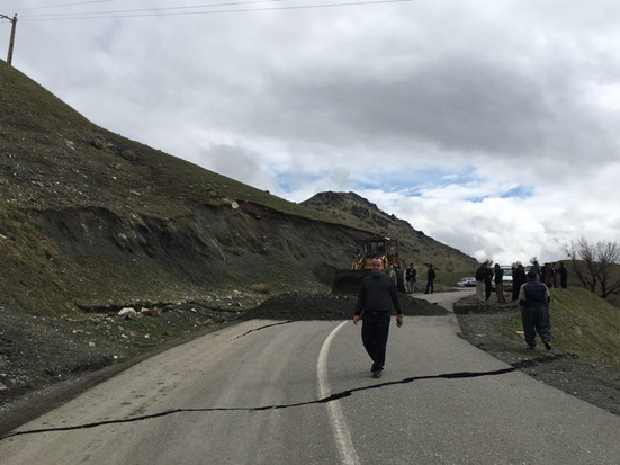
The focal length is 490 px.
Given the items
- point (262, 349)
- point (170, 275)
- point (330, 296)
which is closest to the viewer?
point (262, 349)

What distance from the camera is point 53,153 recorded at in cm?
2852

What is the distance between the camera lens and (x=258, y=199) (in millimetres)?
43851

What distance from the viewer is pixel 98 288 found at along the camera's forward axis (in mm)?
18883

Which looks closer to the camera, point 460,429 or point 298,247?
point 460,429

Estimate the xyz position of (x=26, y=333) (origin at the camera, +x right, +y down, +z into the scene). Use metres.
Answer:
(-5.74, 2.05, 10.15)

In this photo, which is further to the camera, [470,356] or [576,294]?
[576,294]

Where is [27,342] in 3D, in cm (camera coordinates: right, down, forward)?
(-542, 212, 963)

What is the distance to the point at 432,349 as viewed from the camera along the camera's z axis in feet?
33.8

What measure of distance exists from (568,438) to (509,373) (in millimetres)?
3303

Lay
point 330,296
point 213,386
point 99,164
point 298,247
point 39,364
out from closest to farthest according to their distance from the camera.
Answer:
point 213,386 < point 39,364 < point 330,296 < point 99,164 < point 298,247

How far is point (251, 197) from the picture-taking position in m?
43.4

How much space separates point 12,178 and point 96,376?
18.6 metres

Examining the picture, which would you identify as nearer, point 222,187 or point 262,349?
point 262,349

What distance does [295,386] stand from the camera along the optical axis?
704 cm

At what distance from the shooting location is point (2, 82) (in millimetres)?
35952

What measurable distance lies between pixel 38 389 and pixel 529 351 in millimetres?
9340

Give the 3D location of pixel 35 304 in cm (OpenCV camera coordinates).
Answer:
(-781, 205, 1427)

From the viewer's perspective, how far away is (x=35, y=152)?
2727 cm

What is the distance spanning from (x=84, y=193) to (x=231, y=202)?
13.3 m

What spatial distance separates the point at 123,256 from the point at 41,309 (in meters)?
9.50

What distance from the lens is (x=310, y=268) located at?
3924 cm

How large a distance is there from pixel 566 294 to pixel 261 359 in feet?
83.4
